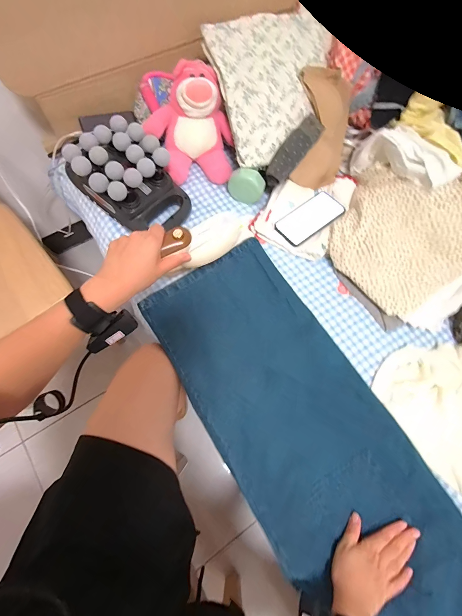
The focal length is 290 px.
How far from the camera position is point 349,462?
511 mm

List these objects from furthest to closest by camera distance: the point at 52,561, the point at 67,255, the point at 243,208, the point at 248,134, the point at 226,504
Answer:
the point at 67,255
the point at 226,504
the point at 243,208
the point at 248,134
the point at 52,561

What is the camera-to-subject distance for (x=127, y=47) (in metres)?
0.619

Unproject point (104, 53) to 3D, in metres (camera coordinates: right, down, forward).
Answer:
(-0.271, -0.543, 0.615)

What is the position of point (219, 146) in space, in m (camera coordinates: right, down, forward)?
(-0.028, -0.385, 0.687)

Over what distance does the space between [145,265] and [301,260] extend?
38.7cm

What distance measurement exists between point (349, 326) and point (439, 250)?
22.0 cm

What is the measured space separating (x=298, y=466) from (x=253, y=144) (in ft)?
2.160

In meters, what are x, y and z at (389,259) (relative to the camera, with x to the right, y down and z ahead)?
(0.320, -0.099, 0.582)

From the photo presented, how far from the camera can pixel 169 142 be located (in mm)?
668

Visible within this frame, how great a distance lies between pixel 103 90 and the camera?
66.8 centimetres

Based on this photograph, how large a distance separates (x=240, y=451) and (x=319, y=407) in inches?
6.49

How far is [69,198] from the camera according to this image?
2.458 feet

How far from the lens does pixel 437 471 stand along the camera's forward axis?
526 mm

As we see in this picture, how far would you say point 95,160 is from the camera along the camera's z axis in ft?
1.877

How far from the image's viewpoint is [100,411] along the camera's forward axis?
50.3 centimetres

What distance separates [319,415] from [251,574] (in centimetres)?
76.1

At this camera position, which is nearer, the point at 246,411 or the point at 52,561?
the point at 52,561

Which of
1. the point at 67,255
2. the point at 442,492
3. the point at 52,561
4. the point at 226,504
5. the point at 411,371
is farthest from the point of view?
the point at 67,255

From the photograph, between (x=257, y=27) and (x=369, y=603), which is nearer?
(x=369, y=603)

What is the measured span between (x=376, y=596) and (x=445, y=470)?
242 millimetres

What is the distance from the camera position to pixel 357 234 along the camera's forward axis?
607mm

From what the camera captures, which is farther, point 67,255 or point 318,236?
point 67,255
